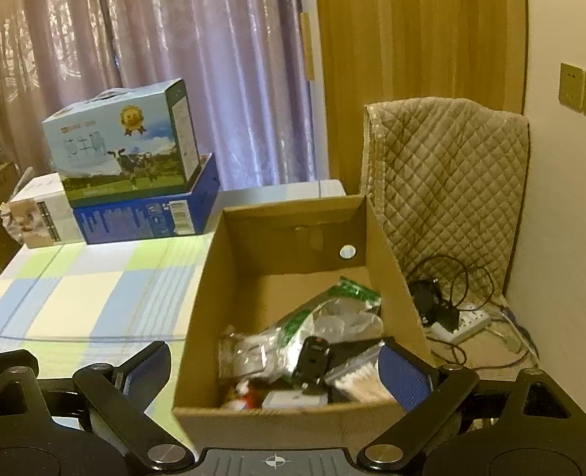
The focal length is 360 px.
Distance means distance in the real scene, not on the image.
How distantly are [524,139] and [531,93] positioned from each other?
11.6 centimetres

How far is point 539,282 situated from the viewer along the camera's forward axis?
75.4 cm

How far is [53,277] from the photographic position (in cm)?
63.7

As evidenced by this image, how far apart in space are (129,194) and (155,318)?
272 millimetres

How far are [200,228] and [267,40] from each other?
3.350 ft

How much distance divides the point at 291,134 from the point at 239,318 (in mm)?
1226

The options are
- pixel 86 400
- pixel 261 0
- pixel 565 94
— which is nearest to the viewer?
pixel 86 400

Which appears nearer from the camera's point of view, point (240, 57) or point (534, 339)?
point (534, 339)

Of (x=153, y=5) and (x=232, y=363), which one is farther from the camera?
(x=153, y=5)

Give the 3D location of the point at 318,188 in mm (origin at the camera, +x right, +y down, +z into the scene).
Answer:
(58, -111, 834)

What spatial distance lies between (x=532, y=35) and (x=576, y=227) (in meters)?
0.445

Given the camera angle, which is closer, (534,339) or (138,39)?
(534,339)

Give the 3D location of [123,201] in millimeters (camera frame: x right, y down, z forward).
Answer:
(-330, -75, 672)

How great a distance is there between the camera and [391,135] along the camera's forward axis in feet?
2.429

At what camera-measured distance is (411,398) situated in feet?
0.322

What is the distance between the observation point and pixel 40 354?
0.468m

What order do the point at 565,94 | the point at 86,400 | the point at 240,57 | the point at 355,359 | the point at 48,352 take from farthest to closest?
the point at 240,57, the point at 565,94, the point at 48,352, the point at 355,359, the point at 86,400

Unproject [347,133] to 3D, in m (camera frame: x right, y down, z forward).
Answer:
(0.122, -0.234, 0.802)

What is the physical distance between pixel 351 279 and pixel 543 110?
611mm

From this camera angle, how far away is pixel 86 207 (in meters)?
0.675

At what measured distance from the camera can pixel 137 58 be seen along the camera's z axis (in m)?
1.422

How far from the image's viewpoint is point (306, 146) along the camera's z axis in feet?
5.362

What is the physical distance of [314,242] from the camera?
553mm
